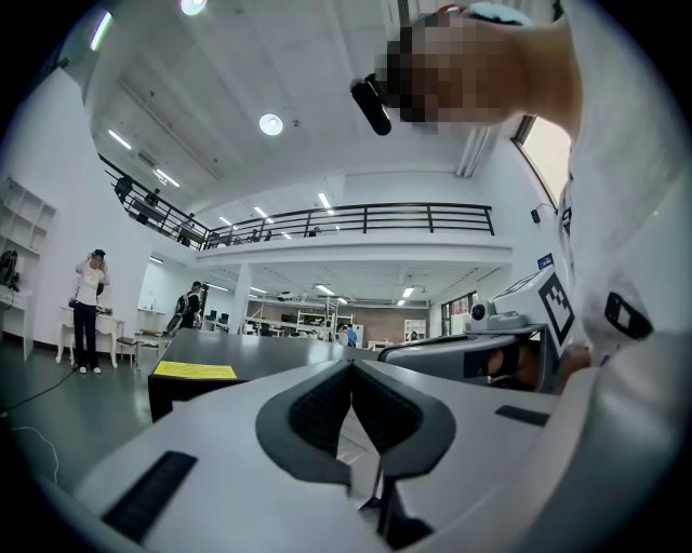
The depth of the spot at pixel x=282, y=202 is 425.6 cm.
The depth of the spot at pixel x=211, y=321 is 501.5 cm.
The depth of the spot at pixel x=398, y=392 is 6.5 cm.
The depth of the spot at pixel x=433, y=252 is 247.0 cm.
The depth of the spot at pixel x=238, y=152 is 316.9 cm.
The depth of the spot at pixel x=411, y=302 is 543.4 cm.
